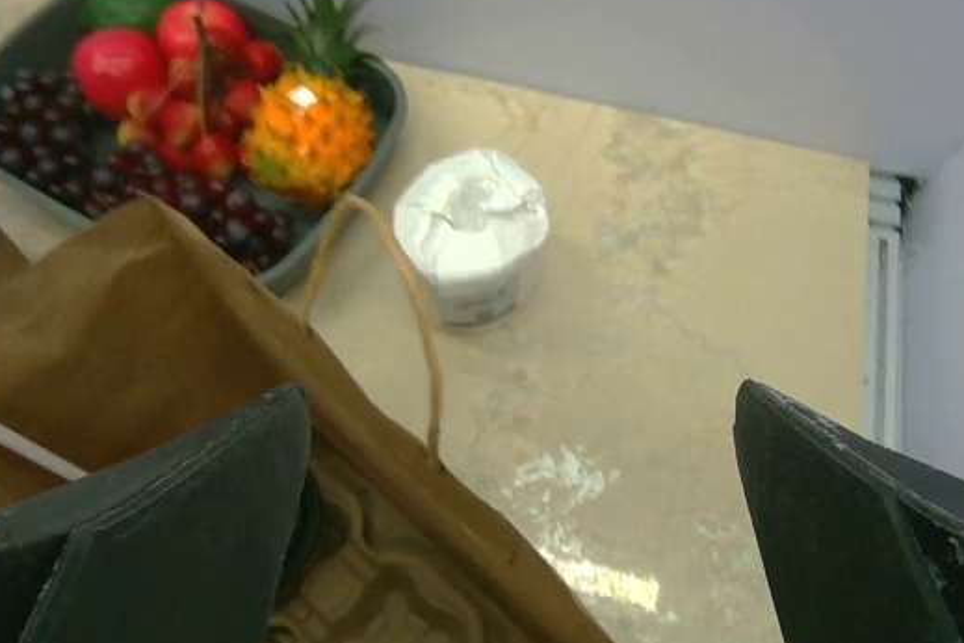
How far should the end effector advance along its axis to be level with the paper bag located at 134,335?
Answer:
Roughly 12 centimetres
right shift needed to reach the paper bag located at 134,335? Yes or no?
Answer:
No
